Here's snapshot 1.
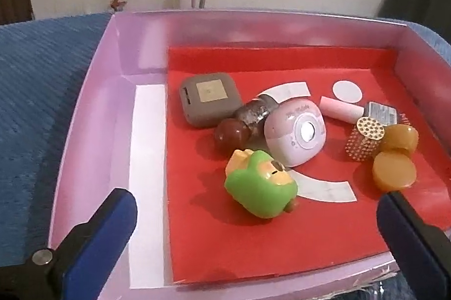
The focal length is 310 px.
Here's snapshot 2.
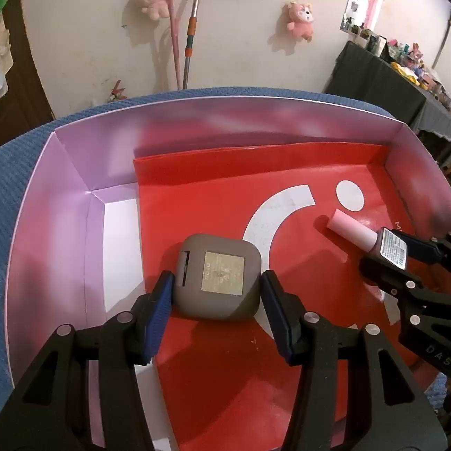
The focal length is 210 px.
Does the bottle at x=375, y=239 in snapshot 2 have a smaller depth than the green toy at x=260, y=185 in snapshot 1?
yes
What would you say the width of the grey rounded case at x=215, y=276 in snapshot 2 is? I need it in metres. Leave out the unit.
0.044
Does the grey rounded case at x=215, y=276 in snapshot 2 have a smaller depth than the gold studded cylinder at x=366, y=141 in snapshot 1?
yes
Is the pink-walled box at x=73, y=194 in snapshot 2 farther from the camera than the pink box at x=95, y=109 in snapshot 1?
no
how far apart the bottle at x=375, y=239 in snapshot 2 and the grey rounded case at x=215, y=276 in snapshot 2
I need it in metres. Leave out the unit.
0.124
